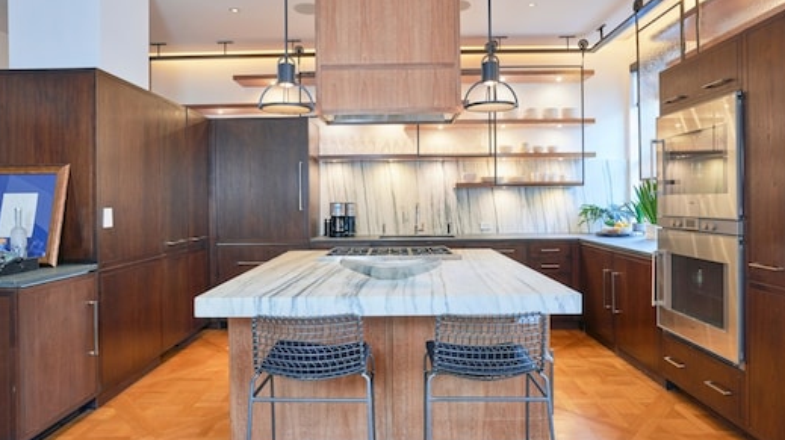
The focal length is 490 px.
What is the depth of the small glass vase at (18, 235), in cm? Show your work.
Edge pixels: (18, 207), (18, 257)
Real size ≈ 27.8 cm
Apparent size = 257 − 207 = 50 px
Distance = focal length × real size ÷ apparent size = 490 × 27.8 ÷ 50 = 272.4 cm
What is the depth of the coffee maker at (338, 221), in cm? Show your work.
Edge pixels: (336, 201), (337, 237)
Real size ≈ 36.7 cm
Apparent size = √((337 − 336)² + (237 − 201)²) = 36 px
Distance = focal length × real size ÷ apparent size = 490 × 36.7 ÷ 36 = 499.5 cm
